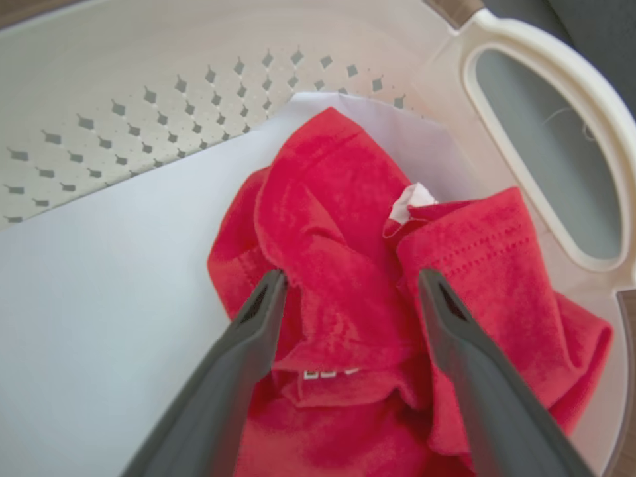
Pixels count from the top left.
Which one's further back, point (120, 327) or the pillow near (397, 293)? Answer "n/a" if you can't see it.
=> n/a
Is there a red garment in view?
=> yes
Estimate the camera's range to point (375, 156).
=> Approximately 14.9cm.
